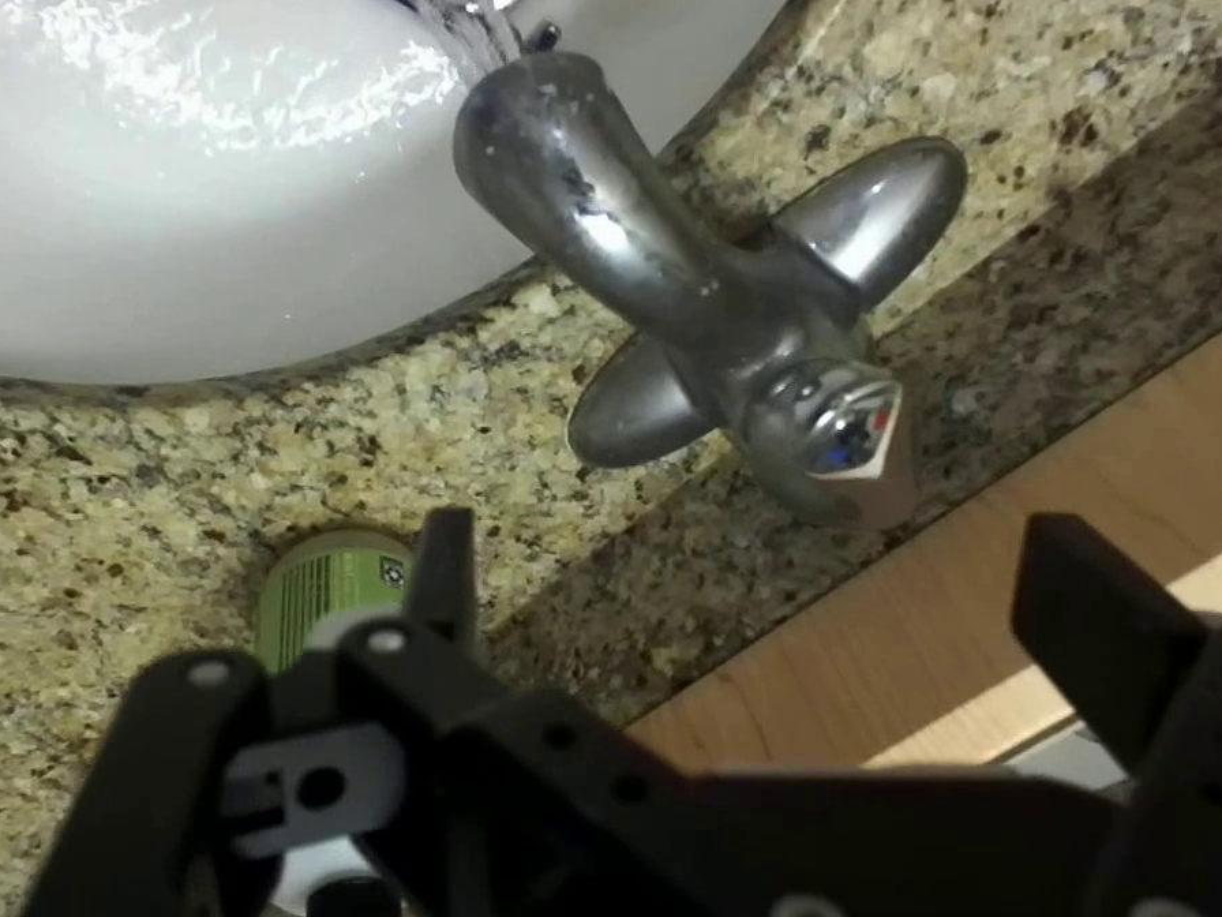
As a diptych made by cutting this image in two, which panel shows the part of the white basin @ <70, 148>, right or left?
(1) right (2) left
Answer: (2) left
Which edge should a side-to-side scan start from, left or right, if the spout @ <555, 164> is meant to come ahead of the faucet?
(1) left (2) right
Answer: (1) left
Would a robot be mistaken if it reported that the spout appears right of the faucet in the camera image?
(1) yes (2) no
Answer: (1) yes
